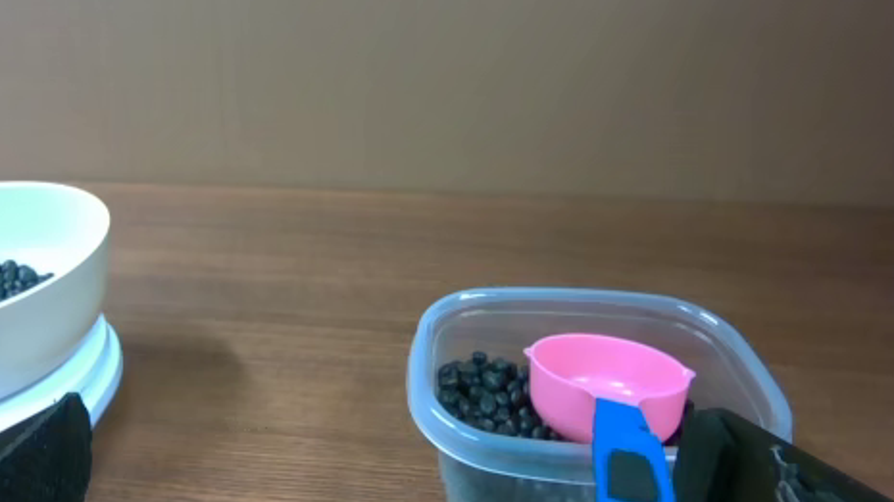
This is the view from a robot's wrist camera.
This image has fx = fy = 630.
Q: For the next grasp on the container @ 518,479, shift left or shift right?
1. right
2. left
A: 1. right
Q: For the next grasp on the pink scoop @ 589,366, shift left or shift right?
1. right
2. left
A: 1. right
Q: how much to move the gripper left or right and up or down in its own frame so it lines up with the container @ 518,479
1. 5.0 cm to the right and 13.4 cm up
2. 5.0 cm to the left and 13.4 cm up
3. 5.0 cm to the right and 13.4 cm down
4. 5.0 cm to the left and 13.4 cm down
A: 3. 5.0 cm to the right and 13.4 cm down
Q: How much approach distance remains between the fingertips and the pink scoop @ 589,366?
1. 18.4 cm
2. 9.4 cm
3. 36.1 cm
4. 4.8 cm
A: 1. 18.4 cm
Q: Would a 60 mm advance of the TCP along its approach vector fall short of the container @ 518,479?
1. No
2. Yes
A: 2. Yes
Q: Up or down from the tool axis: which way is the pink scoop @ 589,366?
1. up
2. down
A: 2. down
